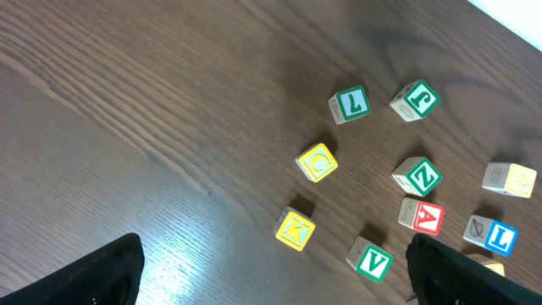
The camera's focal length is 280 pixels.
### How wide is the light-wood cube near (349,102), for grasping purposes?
3.9 centimetres

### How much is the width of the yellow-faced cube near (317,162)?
3.3 centimetres

